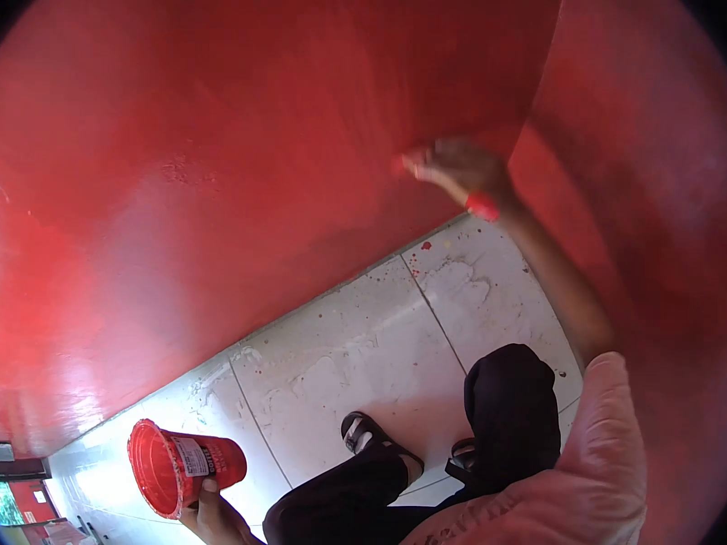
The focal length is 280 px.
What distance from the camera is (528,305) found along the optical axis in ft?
2.044

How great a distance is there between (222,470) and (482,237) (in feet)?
2.389

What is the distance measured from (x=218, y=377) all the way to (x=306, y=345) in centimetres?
33.8

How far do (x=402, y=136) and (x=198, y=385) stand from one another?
929 mm

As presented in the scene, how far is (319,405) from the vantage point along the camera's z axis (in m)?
0.681

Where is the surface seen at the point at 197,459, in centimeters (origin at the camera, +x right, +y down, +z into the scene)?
(-13.9, 15.6, 16.5)

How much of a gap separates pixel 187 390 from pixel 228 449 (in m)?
0.770

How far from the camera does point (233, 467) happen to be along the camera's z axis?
20.2cm

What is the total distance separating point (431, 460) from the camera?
588 mm

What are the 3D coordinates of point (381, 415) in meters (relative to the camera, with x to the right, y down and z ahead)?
(0.048, 0.364, 0.649)

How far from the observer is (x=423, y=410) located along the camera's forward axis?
2.077 ft

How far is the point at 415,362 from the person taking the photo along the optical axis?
0.664m

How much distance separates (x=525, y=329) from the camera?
618 mm

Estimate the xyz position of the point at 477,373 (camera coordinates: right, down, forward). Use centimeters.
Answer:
(17.5, 15.2, 38.3)

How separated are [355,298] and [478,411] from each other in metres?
0.440

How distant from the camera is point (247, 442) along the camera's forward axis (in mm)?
687

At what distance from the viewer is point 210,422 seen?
2.383 ft
